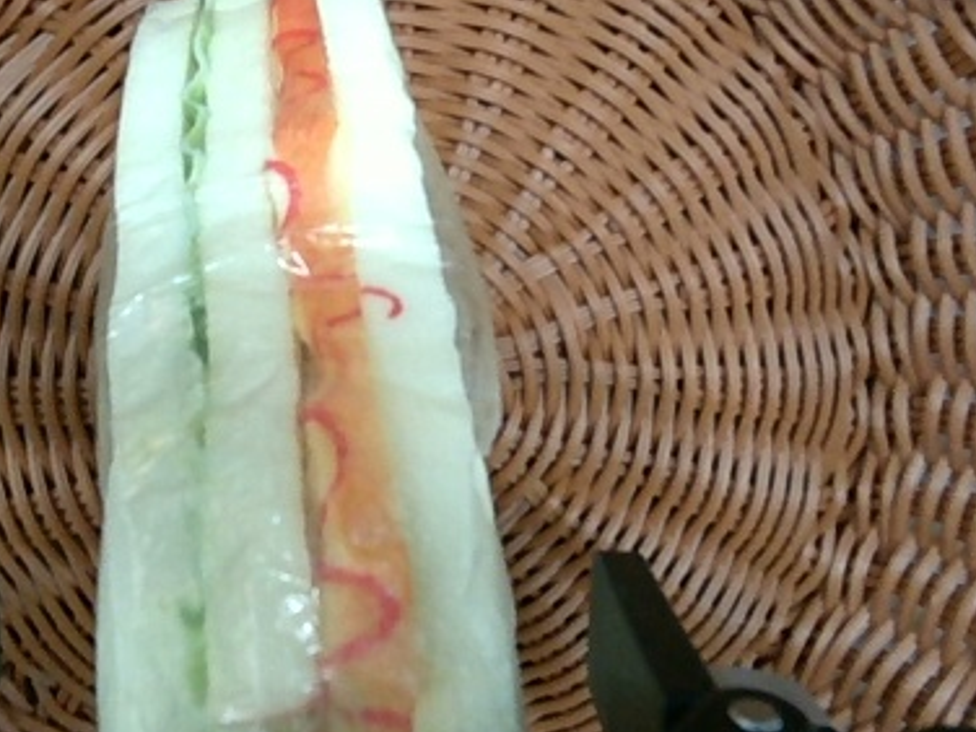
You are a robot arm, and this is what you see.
> Which way along the image's horizontal axis does the woven basket at (x=785, y=185) need to go to meet the sandwich at (x=297, y=442)? Reply with left or right.
Options: left | right
left
> in the picture, is the woven basket at (x=785, y=185) down or up relative to the sandwich at (x=297, y=442)?
Options: up | down
up
> Along the gripper's pointing axis, does a displacement of 0.15 m bring the fingertips beyond the plane level with the woven basket at (x=785, y=185)?
Options: Yes | No
Yes
> So to get the woven basket at (x=785, y=185) to the sandwich at (x=297, y=442), are we moving it closer to the camera or farther from the camera?
Options: farther | closer
closer
